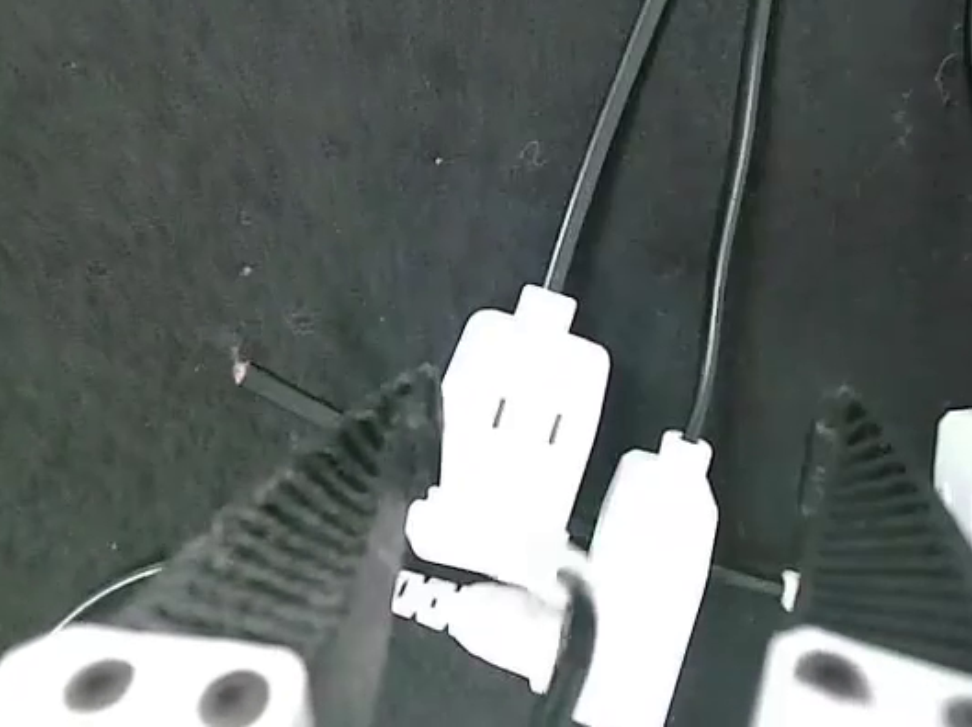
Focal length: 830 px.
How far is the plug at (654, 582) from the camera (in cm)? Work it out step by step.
Real size ~ 2.2 cm
Endpoints: (585, 571), (703, 590)
Apparent size = sqrt((703 - 585)**2 + (590 - 571)**2) = 120 px
Distance = focal length * real size / apparent size = 830 * 2.2 / 120 = 15.2 cm
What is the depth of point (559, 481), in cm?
15.7
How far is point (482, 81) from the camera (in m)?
0.176
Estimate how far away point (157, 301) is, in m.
0.178
